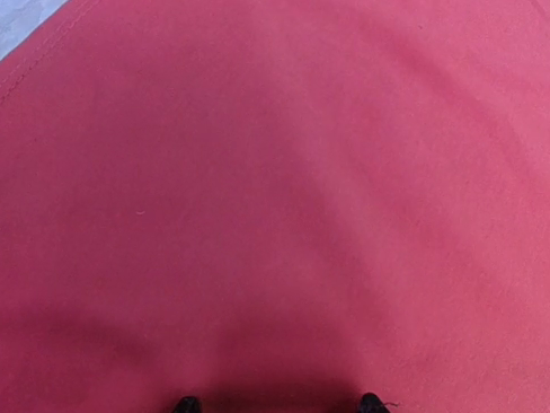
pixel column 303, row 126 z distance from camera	12.8 cm
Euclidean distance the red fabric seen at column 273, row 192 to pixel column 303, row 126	2.6 cm
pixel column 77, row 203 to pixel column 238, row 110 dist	6.0 cm
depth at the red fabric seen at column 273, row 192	11.8 cm
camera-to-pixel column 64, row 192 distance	11.4 cm
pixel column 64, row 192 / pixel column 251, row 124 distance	6.4 cm
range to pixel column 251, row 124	12.7 cm
